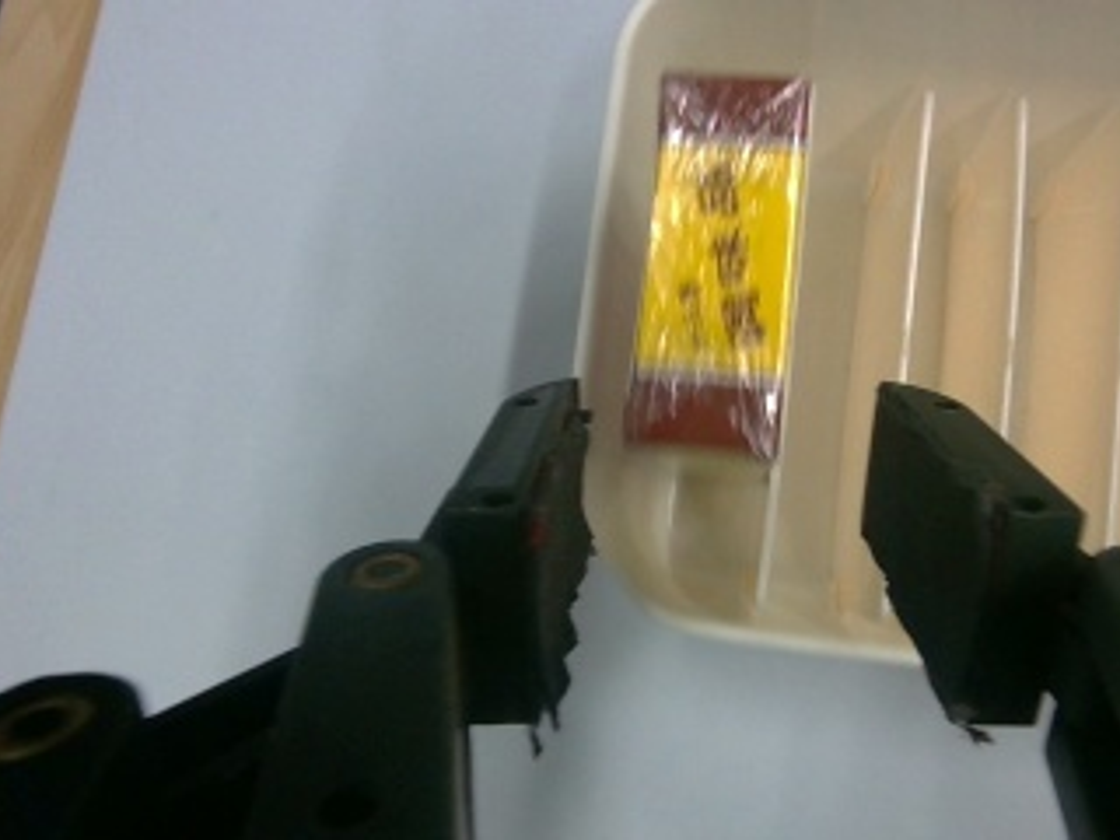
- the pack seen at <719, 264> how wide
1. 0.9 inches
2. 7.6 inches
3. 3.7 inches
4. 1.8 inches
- 1. 0.9 inches
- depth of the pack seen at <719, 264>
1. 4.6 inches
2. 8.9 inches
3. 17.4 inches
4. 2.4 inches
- 1. 4.6 inches
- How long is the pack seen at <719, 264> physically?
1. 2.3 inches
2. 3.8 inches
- 1. 2.3 inches
